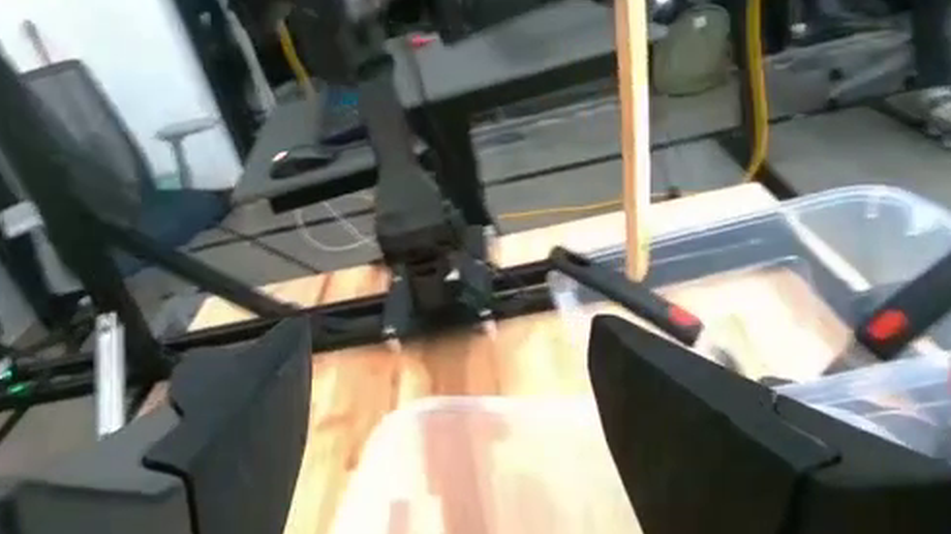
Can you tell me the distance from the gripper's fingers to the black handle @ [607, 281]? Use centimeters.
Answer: 38.2 cm.
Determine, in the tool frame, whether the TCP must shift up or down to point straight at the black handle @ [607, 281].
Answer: Down.
